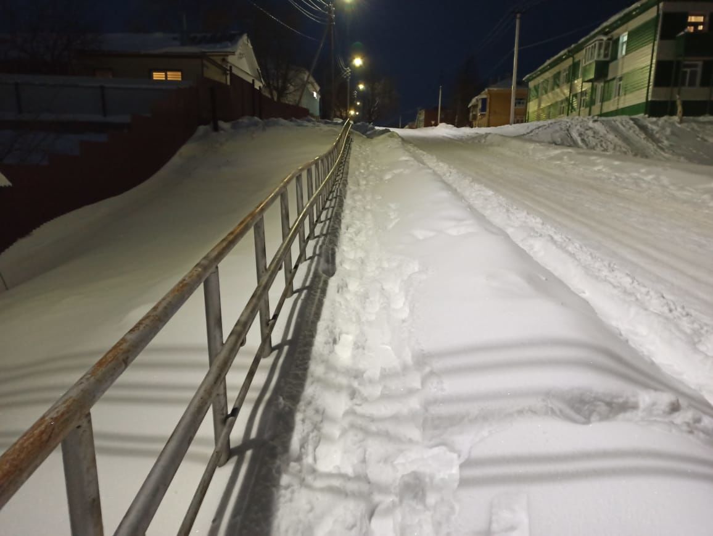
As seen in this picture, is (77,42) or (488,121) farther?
(488,121)

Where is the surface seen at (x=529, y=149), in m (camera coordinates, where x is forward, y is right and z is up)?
(18.33, 6.42, 4.38)

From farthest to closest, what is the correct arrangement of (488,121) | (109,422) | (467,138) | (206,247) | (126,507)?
(488,121) > (467,138) > (206,247) > (109,422) > (126,507)

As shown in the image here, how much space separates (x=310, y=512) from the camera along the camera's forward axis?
2.17 meters

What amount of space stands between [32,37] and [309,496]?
37.8 meters

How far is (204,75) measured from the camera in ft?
102

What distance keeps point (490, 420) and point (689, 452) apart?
0.90 m

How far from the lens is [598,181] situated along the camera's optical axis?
36.8ft

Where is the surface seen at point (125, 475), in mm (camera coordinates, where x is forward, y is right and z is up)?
(2209, -1032, -928)

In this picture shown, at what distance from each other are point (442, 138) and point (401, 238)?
23.2 m

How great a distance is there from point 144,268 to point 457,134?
2772 centimetres

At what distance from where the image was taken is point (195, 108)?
17.8 metres

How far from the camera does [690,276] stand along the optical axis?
5.15 metres

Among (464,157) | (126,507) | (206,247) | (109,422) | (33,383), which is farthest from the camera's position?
(464,157)

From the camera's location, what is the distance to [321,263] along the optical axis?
5.66 m

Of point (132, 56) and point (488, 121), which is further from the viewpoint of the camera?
point (488, 121)

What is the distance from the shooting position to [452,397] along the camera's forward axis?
2.88m

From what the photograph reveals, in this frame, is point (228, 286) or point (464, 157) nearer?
point (228, 286)

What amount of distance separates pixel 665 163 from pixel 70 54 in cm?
3350

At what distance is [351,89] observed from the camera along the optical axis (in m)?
76.0

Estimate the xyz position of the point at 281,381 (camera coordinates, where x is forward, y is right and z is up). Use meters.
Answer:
(3.12, -0.47, -0.71)

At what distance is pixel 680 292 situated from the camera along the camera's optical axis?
476 centimetres

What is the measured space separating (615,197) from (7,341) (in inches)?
378
